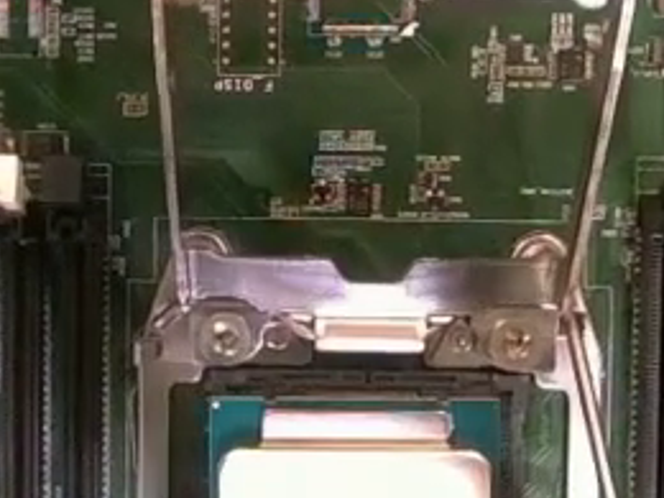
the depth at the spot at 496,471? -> Around 6.2 inches.
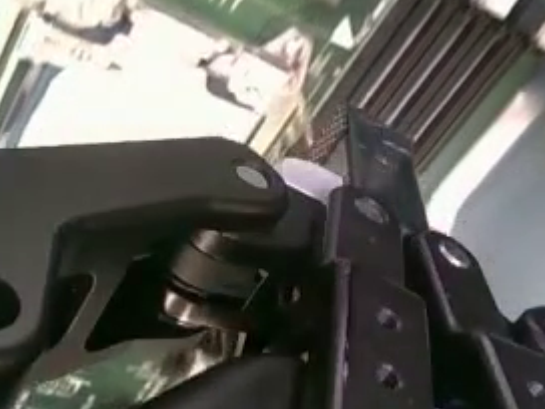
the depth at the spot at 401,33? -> Around 7.8 inches.
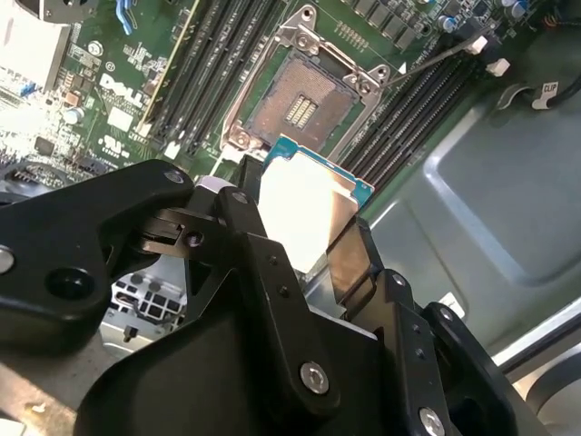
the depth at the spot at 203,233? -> Around 4.1 inches.
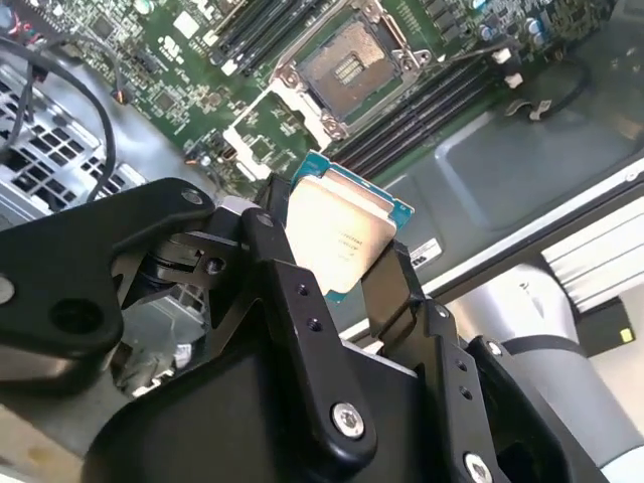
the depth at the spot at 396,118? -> Around 12.0 inches.
